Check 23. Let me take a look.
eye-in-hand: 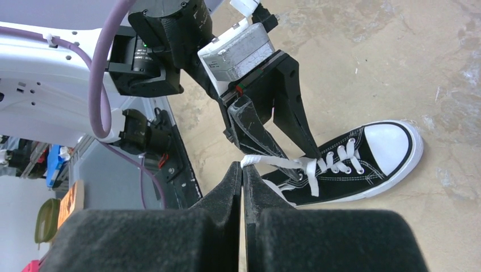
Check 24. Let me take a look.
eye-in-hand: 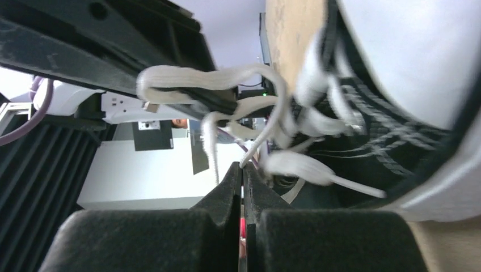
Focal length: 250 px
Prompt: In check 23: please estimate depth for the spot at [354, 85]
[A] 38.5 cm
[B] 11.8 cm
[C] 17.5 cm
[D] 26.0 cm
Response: A

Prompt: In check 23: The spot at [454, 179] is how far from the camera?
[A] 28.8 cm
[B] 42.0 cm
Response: A

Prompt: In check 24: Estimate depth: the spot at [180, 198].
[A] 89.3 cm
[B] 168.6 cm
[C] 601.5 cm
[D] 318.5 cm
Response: D

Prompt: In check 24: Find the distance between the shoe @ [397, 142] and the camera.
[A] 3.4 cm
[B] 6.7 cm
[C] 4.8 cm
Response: B

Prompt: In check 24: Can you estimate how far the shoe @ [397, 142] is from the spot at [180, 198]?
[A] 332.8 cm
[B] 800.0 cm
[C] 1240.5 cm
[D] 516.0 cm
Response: A

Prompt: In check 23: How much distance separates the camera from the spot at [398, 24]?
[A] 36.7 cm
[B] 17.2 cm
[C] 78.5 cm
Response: A

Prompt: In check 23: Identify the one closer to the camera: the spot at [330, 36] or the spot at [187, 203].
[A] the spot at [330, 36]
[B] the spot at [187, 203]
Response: A

